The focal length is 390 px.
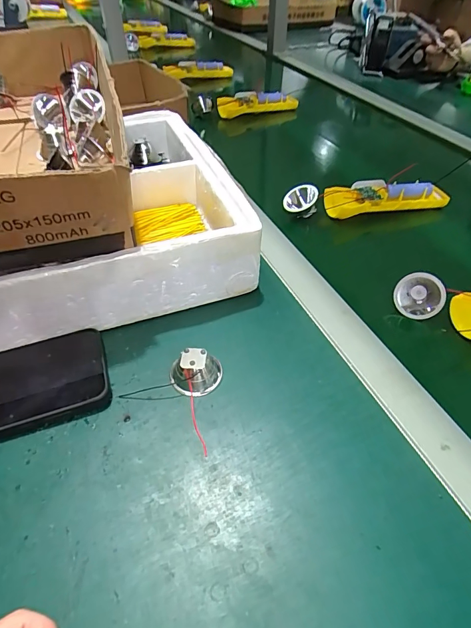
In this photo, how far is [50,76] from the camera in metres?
0.544

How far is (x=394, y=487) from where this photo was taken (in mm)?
264

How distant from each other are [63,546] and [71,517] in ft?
0.055

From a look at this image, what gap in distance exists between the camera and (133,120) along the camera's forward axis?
533 millimetres

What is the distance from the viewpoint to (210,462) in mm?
278

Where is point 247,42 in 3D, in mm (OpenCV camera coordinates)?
(37, -823, 1177)

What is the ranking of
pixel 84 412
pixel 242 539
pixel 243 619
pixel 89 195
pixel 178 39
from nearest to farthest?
1. pixel 243 619
2. pixel 242 539
3. pixel 89 195
4. pixel 84 412
5. pixel 178 39

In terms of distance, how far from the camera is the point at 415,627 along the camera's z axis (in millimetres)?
212

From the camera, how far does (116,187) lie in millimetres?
274

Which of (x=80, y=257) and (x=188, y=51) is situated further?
(x=188, y=51)

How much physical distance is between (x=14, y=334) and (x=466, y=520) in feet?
1.188

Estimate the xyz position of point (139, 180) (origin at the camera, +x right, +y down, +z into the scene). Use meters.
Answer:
(-0.106, -0.147, 0.428)

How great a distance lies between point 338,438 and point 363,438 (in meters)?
0.018

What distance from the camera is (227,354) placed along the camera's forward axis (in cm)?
34.4

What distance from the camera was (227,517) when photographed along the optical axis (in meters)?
0.253

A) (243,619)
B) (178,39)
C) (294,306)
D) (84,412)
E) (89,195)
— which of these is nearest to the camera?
(243,619)

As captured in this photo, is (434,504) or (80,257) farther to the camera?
(80,257)

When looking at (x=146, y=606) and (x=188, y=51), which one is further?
(x=188, y=51)

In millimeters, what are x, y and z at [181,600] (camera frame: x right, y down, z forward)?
(-31, 165, 224)

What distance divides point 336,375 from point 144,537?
0.189m

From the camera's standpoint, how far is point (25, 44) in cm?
51.4

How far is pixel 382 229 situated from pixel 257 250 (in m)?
0.243

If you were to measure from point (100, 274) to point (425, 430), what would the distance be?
0.281m
